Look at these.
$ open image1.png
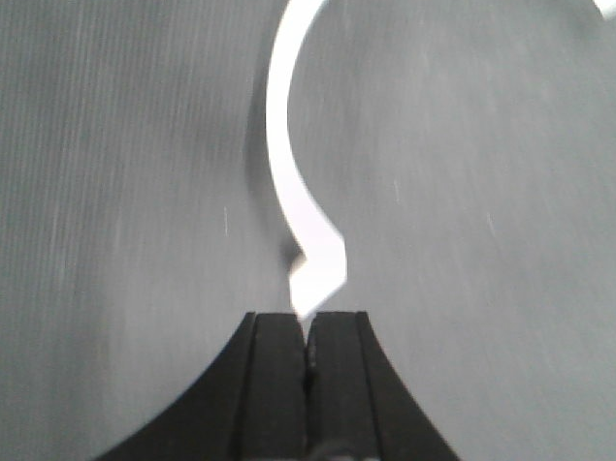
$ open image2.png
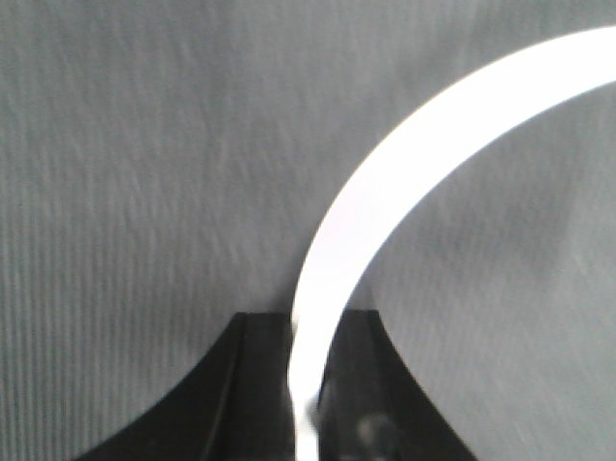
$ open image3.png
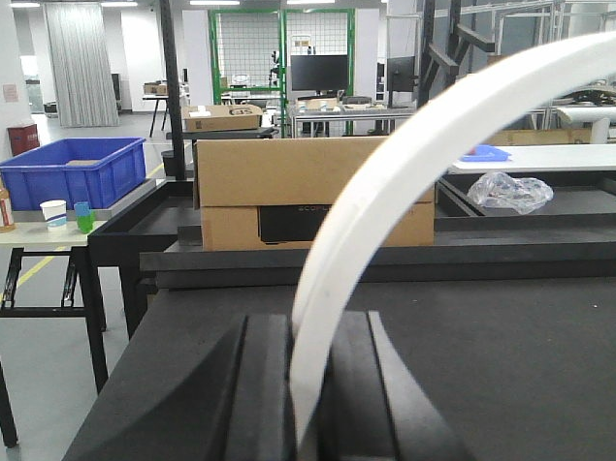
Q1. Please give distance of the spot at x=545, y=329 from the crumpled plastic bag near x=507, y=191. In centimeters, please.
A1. 94.8

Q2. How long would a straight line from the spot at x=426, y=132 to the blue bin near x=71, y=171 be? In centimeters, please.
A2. 156.6

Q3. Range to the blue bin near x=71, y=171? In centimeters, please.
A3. 144.9

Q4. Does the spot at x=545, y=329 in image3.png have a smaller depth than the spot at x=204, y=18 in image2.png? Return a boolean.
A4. False

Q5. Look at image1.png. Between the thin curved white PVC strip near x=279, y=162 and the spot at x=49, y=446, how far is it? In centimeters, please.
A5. 15.6

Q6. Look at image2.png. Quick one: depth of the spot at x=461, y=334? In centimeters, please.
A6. 13.0

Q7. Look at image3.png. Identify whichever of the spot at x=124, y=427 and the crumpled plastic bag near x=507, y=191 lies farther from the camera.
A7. crumpled plastic bag near x=507, y=191

